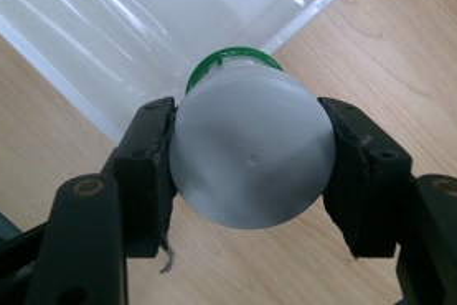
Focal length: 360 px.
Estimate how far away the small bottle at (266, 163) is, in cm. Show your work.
Real size ≈ 4.0 cm
Endpoints: (186, 93), (311, 202)
Size in the image = sqrt((311 - 186)^2 + (202 - 93)^2) = 166 px
Distance from the camera = focal length * real size / size in the image = 360 * 4.0 / 166 = 8.7 cm
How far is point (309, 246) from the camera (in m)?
0.325
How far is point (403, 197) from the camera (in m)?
0.073
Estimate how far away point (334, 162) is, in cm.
8.7
